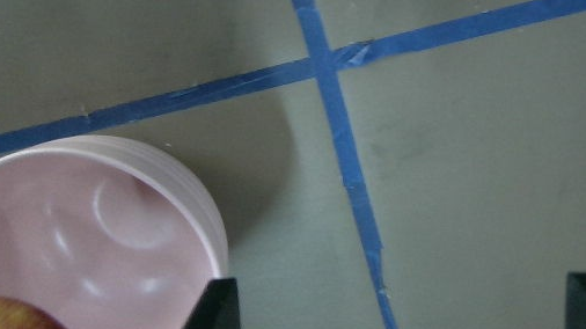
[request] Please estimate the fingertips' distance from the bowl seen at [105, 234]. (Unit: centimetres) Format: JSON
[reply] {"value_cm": 19}
